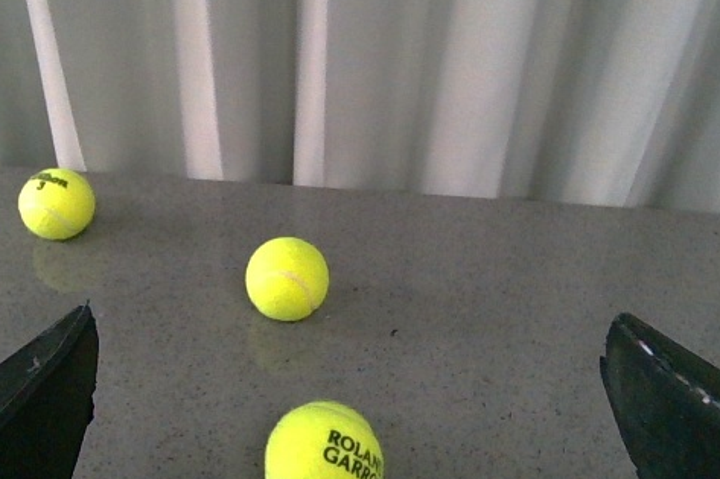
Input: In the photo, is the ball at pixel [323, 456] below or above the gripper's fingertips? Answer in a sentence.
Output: The ball at pixel [323, 456] appears below the gripper's fingertips in the photo.
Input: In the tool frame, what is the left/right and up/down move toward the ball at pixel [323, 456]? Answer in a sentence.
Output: Shift 0.008m to the right and 0.212m down.
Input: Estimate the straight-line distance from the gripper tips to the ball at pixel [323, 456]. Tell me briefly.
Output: About 0.249m from the ball at pixel [323, 456].
